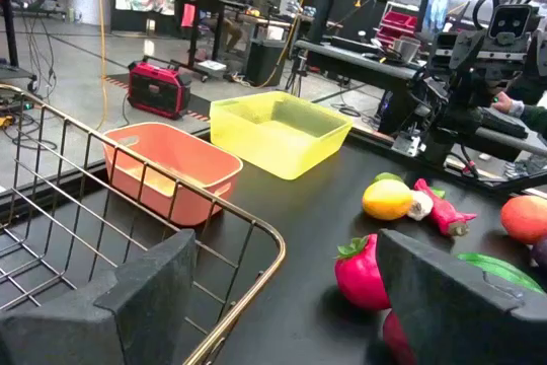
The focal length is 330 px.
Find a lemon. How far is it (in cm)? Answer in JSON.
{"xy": [387, 196], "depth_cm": 44.4}
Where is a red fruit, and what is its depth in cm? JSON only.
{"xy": [360, 282], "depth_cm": 28.2}
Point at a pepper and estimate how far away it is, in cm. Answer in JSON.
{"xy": [452, 219], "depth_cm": 45.9}
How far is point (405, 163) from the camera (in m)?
0.689
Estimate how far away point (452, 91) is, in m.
0.617
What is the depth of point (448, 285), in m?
0.071
